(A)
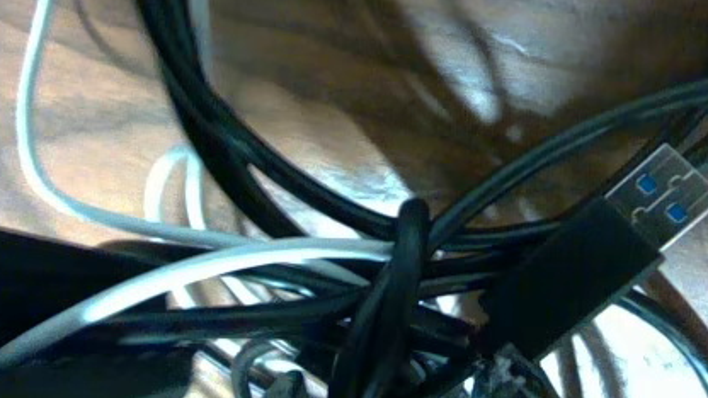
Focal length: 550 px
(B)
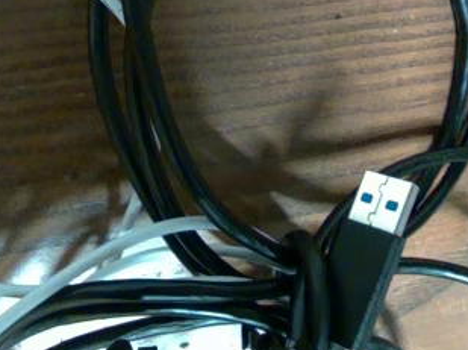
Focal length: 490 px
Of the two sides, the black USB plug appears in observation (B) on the right.
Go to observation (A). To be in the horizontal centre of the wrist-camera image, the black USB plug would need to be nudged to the left.
